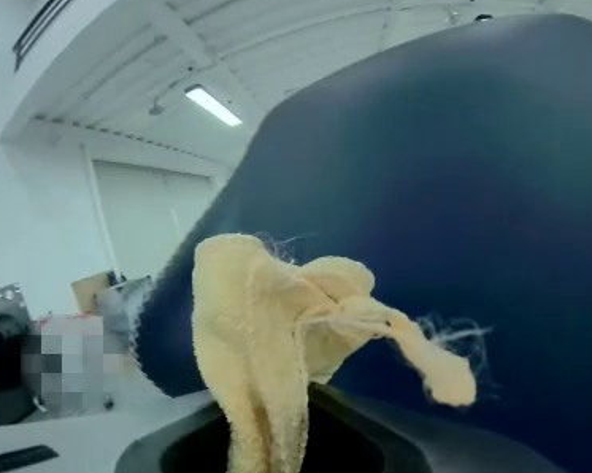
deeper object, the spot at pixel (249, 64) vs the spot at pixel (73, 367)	the spot at pixel (249, 64)
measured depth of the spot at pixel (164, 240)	3.77 meters
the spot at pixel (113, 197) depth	2.88 meters
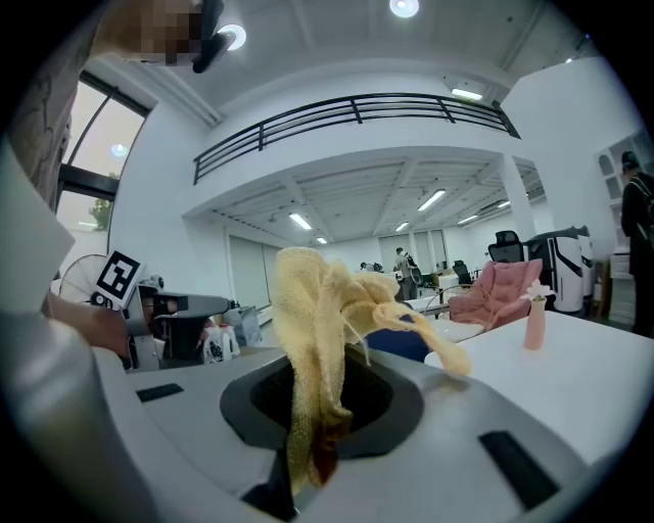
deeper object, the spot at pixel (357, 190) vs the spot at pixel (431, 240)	the spot at pixel (431, 240)
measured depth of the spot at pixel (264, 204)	2.99 meters
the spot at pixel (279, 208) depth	3.32 meters
